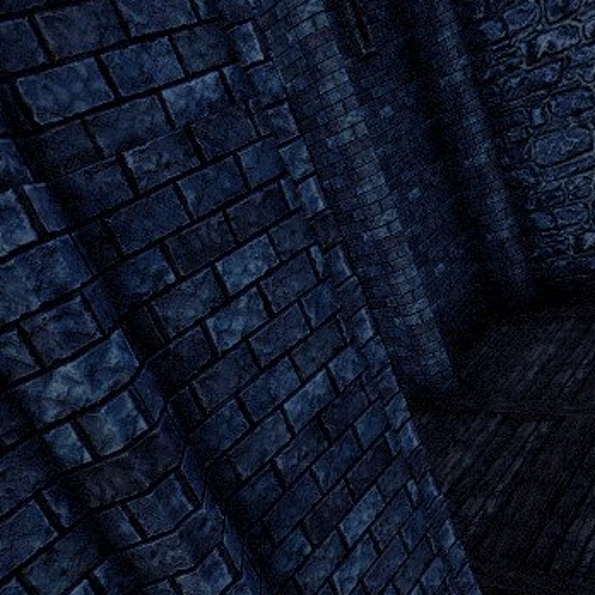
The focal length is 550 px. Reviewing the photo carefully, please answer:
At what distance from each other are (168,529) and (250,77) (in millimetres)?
2036

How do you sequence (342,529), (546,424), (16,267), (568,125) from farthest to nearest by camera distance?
(568,125), (546,424), (342,529), (16,267)

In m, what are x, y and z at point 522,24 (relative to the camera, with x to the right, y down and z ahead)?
(3.51, -4.30, 10.03)

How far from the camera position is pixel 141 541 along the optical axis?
191cm

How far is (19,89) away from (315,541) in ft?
7.72

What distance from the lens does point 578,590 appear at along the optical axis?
521 cm

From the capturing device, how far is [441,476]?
7.52 meters

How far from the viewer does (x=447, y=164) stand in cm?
1143

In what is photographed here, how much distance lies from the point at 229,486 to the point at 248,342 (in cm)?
65

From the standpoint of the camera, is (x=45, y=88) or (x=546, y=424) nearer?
(x=45, y=88)

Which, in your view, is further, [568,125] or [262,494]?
[568,125]

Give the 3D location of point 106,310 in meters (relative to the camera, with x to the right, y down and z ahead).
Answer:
(-0.70, 0.05, 1.93)

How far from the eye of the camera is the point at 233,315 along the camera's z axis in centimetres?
246

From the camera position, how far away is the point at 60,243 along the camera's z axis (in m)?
1.79

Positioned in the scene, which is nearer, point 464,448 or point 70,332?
point 70,332

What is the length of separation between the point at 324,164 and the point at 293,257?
6313 mm

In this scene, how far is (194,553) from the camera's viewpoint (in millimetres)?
1968

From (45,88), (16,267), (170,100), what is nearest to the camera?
(16,267)

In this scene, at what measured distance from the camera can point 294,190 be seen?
2.81 m

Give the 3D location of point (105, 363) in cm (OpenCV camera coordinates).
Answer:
(-68, 23, 182)

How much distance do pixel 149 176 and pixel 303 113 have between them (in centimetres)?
677

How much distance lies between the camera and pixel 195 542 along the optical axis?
1983 millimetres

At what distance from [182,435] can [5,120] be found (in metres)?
1.31
